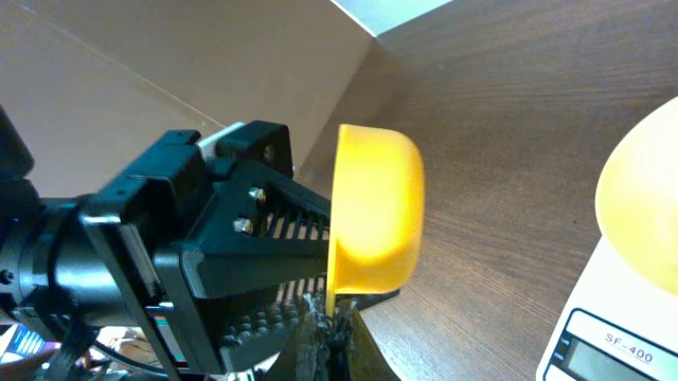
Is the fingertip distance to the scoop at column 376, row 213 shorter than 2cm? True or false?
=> false
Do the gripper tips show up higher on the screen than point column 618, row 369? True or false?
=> true
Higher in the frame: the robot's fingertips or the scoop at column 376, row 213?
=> the scoop at column 376, row 213
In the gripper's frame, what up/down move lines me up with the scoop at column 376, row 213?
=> 2.5cm up
